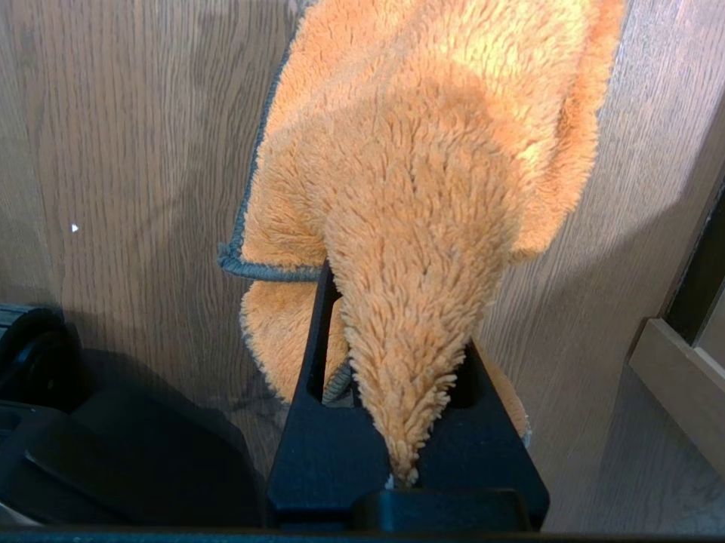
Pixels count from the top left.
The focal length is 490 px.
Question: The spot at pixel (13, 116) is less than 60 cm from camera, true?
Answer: yes

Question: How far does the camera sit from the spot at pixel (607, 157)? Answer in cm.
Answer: Around 42.4 cm.

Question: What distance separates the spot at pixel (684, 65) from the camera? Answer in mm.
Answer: Maybe 395 mm.

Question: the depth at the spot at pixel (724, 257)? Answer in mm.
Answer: 424 mm from the camera.

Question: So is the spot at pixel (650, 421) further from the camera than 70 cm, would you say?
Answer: no

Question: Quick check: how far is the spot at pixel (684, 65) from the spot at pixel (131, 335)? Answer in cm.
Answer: They're about 57.9 cm apart.

